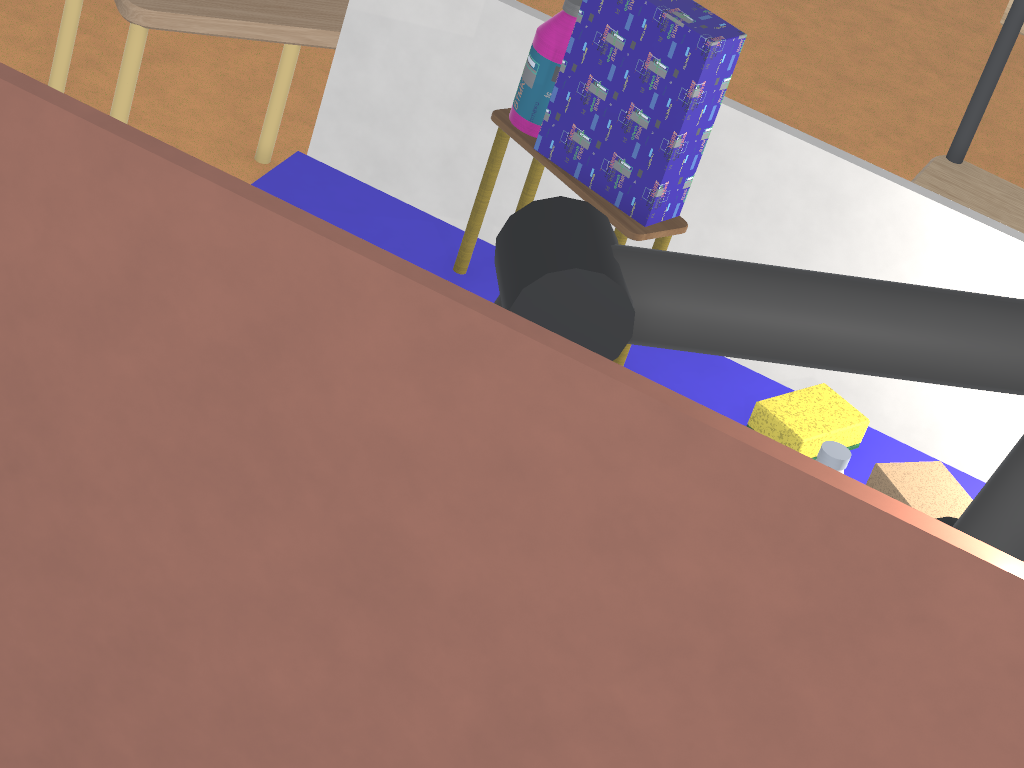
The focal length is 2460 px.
Question: Along the viewing direction, how far away is the sponge at pixel 809,420?
Answer: around 2.61 m

Question: What distance separates the box at pixel 639,100 from the camera?
Answer: around 2.49 m

Question: Let me know whether pixel 816,268 is farther from the camera than 2 m.
Answer: yes

